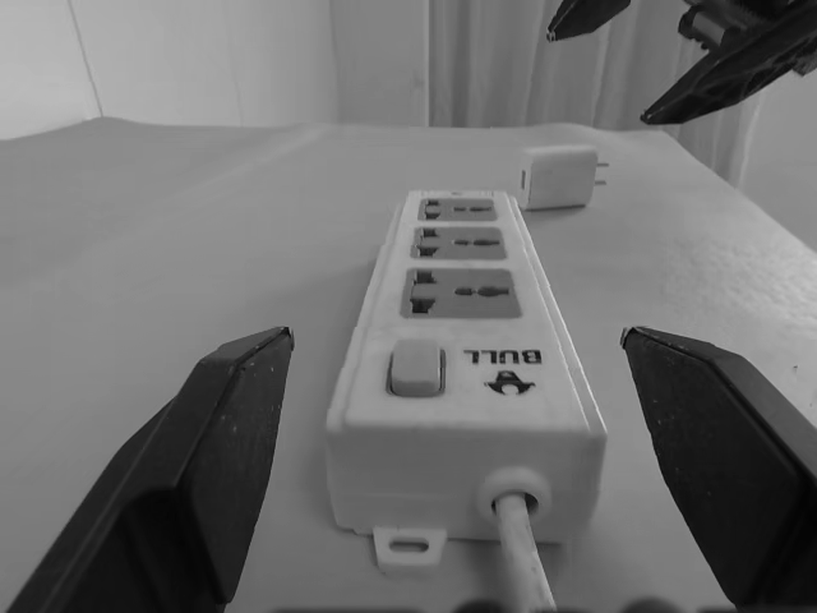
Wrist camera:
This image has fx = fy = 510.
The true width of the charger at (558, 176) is 48 millimetres.
